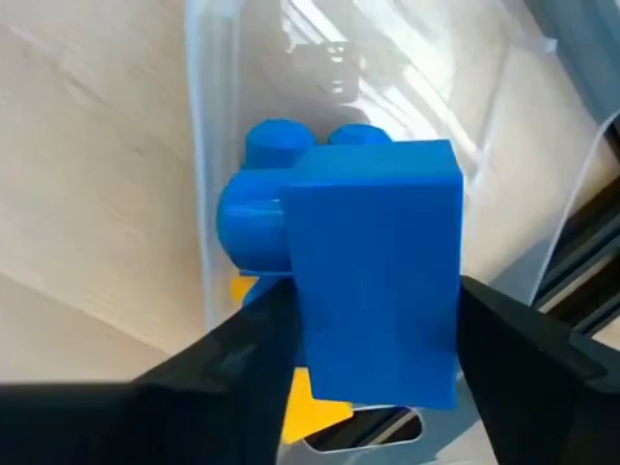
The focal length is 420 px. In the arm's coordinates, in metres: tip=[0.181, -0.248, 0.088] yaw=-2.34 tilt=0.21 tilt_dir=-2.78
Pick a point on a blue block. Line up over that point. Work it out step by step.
Blue block: at (371, 270)
Spot straight below the gripper: (371, 304)
Gap right in the picture ≈ -0.004 m
Gap up in the picture ≈ 0.017 m
Picture right, in the arm's axes = (cos(yaw), sin(yaw)) = (cos(-2.34), sin(-2.34)) = (-0.696, -0.718)
Picture up, in the arm's axes = (-sin(yaw), cos(yaw)) = (0.718, -0.696)
Move = gap right × picture right + gap up × picture up = -0.004 × (-0.696, -0.718) + 0.017 × (0.718, -0.696) = (0.015, -0.009) m
Target = tip + move = (0.181, -0.248) + (0.015, -0.009) = (0.196, -0.257) m
Length of the move = √(0.015² + (-0.009)²) = 0.017 m
Lined up to begin with (within 0.02 m)? 0.017 < 0.02, so yes
